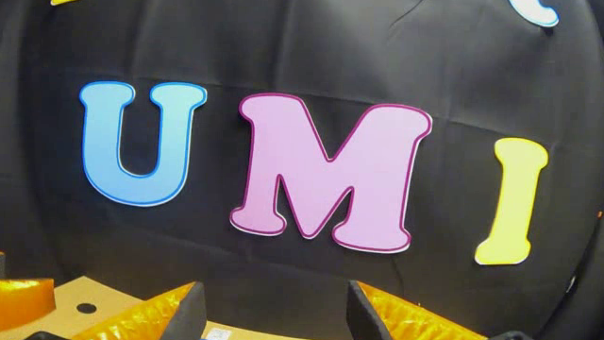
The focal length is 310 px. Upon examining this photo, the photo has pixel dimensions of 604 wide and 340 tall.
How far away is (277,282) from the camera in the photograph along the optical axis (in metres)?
0.606

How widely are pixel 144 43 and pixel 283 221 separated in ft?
1.738

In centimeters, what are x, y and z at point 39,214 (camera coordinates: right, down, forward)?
(-75.0, 16.1, 61.4)

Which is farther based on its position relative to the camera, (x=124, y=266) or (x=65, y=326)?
(x=124, y=266)

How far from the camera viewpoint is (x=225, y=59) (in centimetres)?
55.6

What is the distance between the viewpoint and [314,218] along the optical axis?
573 mm

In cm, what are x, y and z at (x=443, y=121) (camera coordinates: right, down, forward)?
(27.9, -10.4, 53.9)

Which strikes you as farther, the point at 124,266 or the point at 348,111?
the point at 124,266

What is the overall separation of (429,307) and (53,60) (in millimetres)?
1181

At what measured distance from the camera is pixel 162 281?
63.3 cm

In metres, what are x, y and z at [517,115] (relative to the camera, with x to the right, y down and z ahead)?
(0.479, -0.126, 0.527)

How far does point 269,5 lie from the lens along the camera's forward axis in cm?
54.1

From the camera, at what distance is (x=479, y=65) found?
0.522 meters

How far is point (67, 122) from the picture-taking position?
0.565 metres

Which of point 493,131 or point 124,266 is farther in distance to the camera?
point 124,266

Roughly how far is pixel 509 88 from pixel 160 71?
2.481 feet

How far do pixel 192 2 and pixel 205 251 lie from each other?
24.83 inches

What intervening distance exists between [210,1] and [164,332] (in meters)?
0.683

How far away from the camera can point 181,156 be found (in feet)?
1.871

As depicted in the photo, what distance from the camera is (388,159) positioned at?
550mm

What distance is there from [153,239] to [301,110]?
0.460 meters
